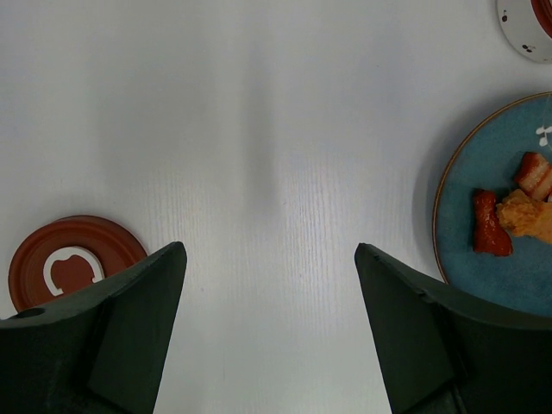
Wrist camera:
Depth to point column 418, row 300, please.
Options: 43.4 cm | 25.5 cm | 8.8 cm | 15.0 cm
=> 8.8 cm
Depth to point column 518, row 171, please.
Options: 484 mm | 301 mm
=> 301 mm
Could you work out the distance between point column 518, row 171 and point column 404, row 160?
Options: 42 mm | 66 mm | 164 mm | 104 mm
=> 104 mm
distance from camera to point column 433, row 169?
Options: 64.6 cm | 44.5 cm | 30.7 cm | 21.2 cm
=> 30.7 cm
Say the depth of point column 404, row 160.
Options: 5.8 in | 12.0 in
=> 12.0 in
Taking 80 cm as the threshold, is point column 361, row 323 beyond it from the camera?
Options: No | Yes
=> No
